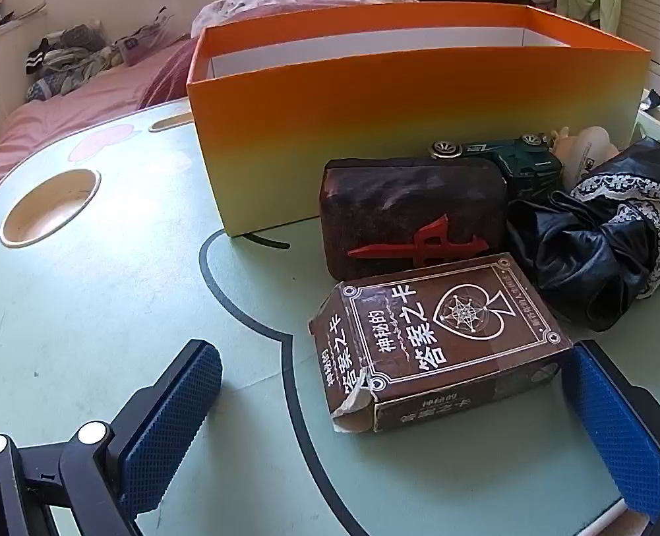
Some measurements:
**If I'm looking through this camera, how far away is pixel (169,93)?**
12.2 inches

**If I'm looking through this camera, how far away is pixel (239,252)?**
6.4 inches

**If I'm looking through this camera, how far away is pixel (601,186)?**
4.5 inches

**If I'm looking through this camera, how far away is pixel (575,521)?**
3.0 inches

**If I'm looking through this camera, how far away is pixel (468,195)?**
4.5 inches

